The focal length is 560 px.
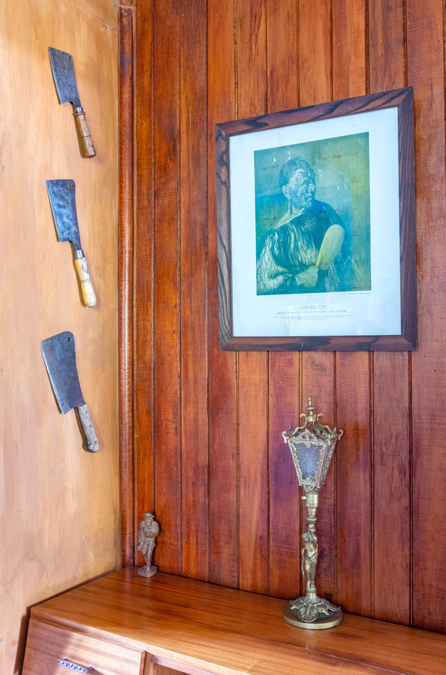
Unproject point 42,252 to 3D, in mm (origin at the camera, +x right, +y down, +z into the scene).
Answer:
(-456, -215, 1426)

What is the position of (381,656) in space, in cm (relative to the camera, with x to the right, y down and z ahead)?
(31, 63, 111)

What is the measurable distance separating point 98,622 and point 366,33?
1.50 metres

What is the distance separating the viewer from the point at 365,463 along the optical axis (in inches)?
52.3

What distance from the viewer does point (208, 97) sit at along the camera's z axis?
156 cm

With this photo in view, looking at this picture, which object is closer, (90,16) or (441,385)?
(441,385)

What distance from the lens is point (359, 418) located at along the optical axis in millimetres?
1340

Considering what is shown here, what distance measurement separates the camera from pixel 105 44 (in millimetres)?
1644

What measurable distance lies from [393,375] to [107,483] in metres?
0.86

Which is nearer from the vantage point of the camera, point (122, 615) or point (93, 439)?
point (122, 615)

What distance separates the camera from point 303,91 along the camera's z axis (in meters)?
1.42

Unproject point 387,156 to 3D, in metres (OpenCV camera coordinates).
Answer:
(0.38, -0.42, 1.30)

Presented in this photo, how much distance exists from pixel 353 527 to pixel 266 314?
0.56 meters

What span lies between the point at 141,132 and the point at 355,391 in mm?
993

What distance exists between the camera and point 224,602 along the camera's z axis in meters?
1.39

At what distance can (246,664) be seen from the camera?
109 cm

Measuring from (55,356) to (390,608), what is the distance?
1.01 meters

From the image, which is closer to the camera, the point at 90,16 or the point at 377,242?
the point at 377,242

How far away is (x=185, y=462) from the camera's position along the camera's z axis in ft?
5.22

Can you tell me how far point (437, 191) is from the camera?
49.3 inches

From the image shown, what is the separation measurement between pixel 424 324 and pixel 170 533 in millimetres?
911
